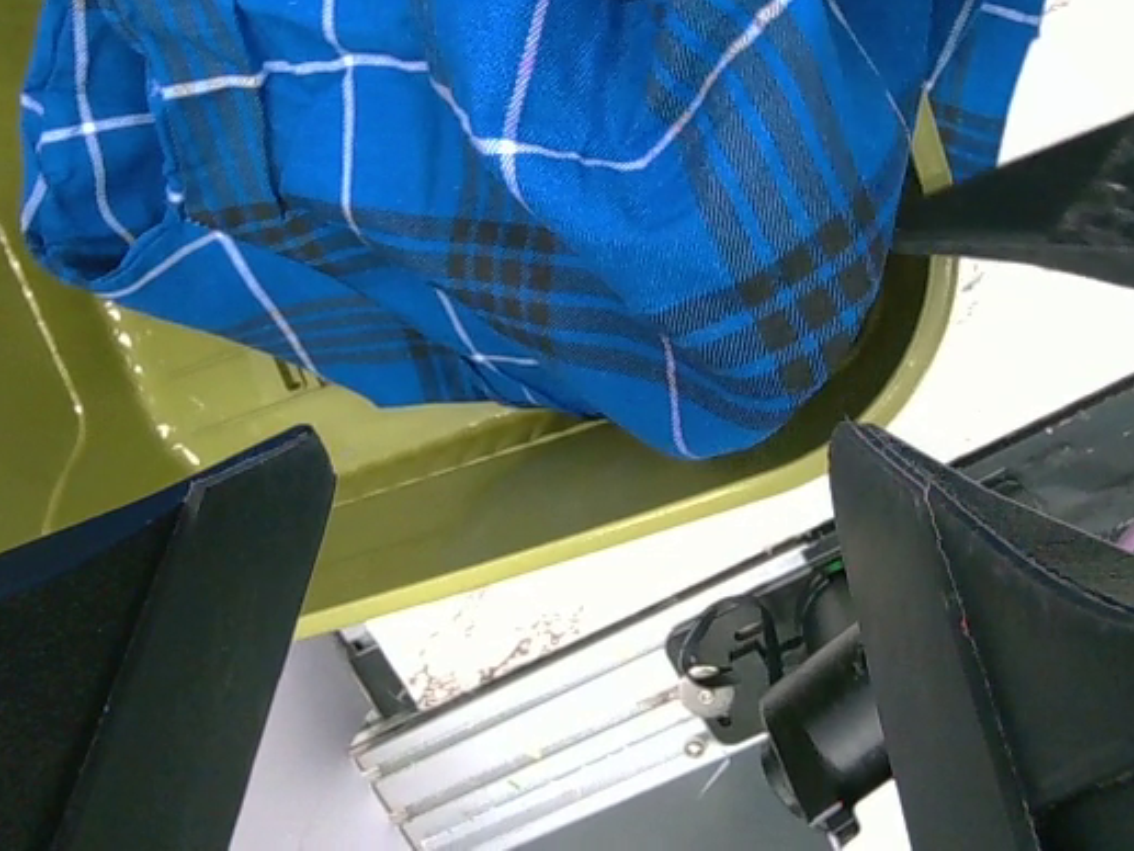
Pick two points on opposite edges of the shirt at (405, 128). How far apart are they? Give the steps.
Actual span: about 38.3 cm
Edges: (23, 128), (1001, 128)
Apparent span = 1001 - 23 = 978 px
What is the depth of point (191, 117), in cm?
27.2
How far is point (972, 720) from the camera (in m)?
0.093
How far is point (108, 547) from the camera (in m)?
0.089
